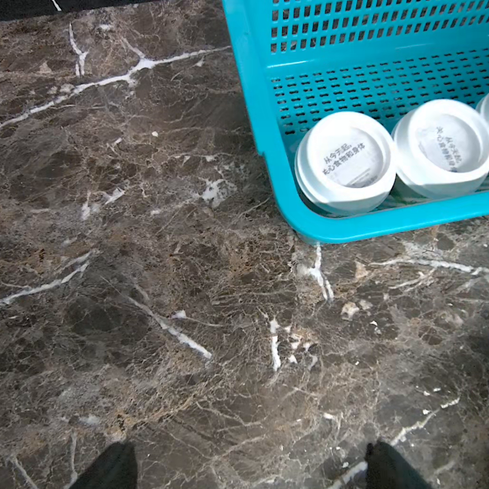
[request] Suppose the picture is shown in a mirror. Does the turquoise basket at pixel (374, 56) then appear on the left?
[reply] Yes.
[request] To centre the yogurt cup at pixel (345, 151) in the photo, should the camera be panned right or left?
[reply] Right.
